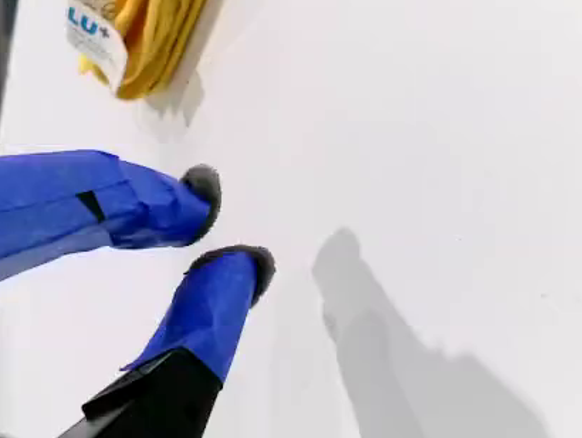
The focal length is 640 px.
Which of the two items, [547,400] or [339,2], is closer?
[547,400]

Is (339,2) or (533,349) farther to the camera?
(339,2)

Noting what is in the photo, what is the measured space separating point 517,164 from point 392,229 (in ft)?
0.123

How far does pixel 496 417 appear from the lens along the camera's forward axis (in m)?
0.133

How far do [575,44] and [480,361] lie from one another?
6.6 cm

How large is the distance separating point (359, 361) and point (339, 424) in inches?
0.76

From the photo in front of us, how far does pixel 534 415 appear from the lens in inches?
4.95

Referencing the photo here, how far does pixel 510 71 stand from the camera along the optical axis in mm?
130

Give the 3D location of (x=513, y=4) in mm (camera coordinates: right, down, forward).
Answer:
(46, -44, 130)

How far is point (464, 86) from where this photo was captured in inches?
5.47

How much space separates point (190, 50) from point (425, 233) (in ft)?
0.458

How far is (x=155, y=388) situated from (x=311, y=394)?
3.75 inches

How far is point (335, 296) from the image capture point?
174 mm

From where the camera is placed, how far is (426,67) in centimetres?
14.8

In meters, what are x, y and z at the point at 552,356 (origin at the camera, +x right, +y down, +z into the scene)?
(0.049, 0.026, 0.122)

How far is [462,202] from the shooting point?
0.140 m

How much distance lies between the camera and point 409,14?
0.152 metres

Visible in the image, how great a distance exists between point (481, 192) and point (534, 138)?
0.016 m

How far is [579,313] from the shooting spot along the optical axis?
0.118m

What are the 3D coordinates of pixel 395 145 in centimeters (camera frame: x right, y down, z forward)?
(2.6, -1.8, 15.6)
